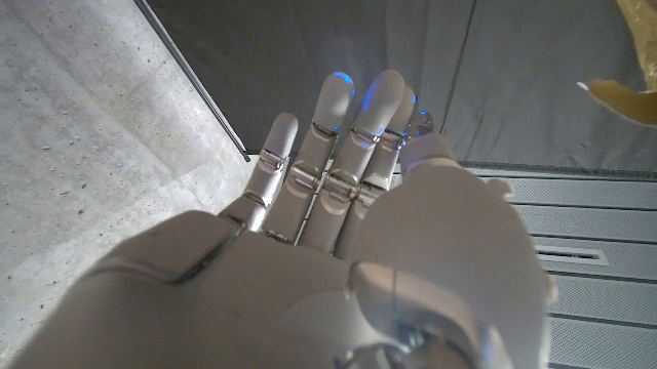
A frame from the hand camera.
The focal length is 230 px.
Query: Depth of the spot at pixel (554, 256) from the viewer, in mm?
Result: 1229 mm
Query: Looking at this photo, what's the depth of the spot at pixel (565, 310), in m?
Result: 1.131 m
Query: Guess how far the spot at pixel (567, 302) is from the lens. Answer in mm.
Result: 1139 mm
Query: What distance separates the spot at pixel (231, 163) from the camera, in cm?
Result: 109.5 cm
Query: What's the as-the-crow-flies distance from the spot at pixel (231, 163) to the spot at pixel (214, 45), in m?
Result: 0.551 m
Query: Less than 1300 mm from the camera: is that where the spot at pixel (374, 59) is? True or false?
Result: true
